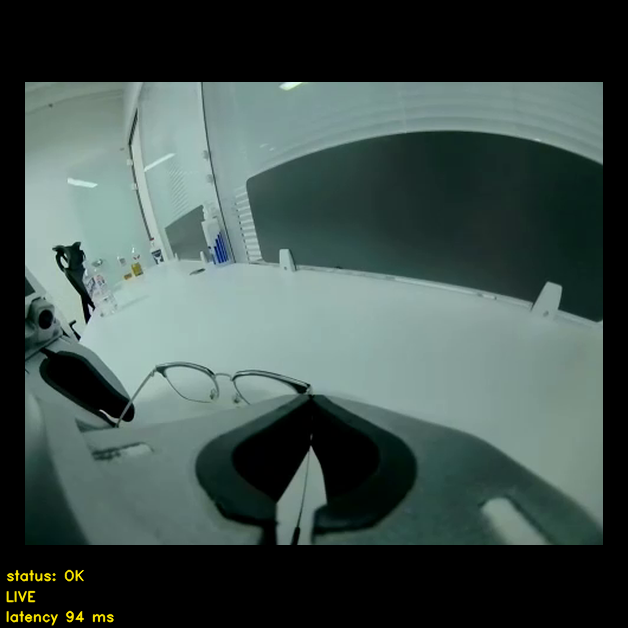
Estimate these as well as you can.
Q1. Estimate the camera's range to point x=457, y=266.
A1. around 23.4 centimetres

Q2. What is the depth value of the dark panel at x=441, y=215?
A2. around 21.1 centimetres

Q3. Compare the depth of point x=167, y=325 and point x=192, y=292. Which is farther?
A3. point x=192, y=292

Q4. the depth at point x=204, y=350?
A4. around 23.9 centimetres

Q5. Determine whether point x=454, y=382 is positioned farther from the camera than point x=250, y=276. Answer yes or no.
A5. no

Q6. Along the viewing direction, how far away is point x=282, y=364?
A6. around 20.0 centimetres

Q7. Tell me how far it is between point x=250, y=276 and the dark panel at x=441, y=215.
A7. around 44.3 centimetres

